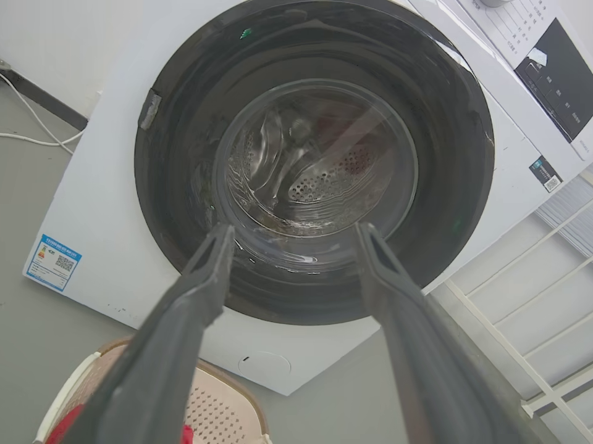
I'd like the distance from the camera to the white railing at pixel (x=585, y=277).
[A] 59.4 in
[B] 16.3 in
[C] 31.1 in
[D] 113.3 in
[A]
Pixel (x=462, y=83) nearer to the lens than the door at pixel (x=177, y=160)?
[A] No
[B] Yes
[B]
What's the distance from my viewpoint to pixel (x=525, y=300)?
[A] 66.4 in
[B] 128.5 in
[A]
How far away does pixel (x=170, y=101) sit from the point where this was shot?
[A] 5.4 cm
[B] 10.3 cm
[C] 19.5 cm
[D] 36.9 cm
[D]
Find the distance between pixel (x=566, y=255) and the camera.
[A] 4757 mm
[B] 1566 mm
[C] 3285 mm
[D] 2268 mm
[B]
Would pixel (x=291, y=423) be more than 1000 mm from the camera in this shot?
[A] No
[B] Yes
[A]
